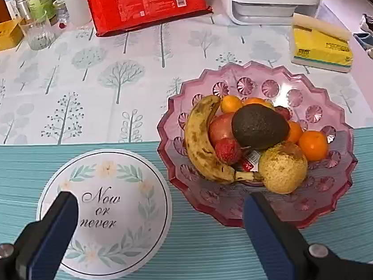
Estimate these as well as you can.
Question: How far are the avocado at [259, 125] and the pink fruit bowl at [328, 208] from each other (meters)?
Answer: 0.131 m

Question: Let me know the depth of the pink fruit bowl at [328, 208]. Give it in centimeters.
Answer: 25.5 cm

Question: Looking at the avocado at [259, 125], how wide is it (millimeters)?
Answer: 56 mm

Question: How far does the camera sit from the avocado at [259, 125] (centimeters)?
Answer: 31.3 cm

